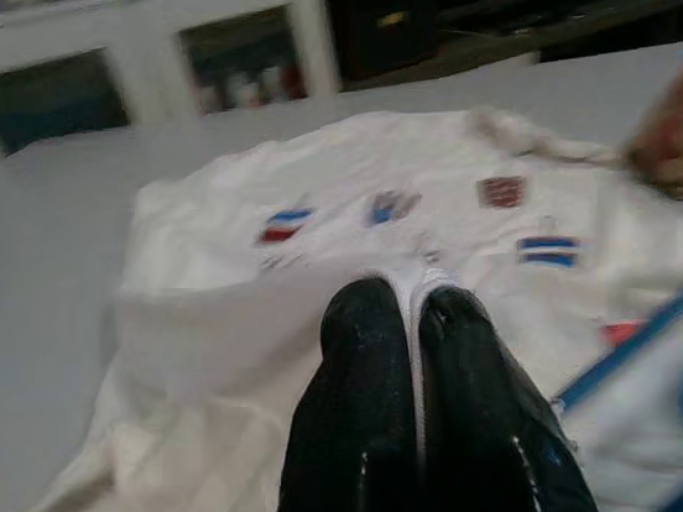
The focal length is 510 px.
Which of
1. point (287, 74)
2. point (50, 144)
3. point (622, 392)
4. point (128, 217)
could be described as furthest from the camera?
point (287, 74)

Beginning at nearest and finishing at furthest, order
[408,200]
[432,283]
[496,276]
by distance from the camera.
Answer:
1. [432,283]
2. [496,276]
3. [408,200]

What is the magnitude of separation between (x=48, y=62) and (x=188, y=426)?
3.153 feet

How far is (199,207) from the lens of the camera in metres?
0.455

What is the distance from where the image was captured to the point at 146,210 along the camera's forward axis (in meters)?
0.466

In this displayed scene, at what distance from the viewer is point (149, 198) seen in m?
0.488

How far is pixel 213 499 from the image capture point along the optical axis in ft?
0.607

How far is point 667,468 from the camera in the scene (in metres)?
0.158

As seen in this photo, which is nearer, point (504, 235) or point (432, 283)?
point (432, 283)

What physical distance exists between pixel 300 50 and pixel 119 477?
105.5 centimetres

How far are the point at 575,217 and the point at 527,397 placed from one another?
0.965 feet

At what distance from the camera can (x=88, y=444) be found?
22.8 cm

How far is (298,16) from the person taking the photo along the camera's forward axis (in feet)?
3.507

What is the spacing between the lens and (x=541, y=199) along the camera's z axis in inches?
13.94

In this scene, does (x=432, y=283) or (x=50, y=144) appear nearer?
(x=432, y=283)

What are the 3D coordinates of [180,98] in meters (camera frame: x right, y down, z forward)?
(-0.331, -0.323, 1.045)

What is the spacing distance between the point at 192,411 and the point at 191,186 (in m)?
0.315

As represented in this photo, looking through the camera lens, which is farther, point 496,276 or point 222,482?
point 496,276

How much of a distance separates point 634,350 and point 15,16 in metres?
1.071

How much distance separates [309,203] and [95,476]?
269 millimetres

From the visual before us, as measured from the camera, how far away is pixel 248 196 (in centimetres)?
46.5

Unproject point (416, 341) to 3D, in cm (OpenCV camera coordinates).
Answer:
(1.2, 1.4, 8.2)

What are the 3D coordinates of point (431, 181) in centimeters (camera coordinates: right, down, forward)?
(7.5, -6.2, 41.8)
